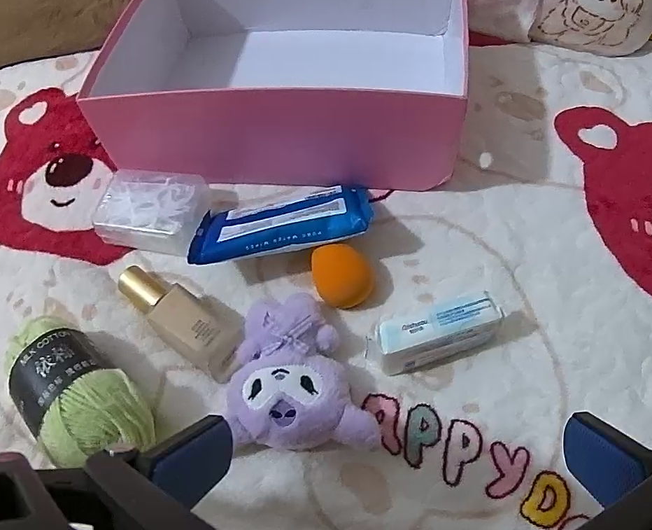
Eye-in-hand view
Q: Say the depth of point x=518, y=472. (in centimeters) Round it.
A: 30 cm
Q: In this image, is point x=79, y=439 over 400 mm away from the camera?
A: No
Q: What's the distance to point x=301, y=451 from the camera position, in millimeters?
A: 312 mm
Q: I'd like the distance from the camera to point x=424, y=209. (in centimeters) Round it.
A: 42 cm
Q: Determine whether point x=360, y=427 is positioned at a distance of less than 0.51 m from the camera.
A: Yes
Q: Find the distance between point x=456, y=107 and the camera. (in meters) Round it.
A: 0.34 m
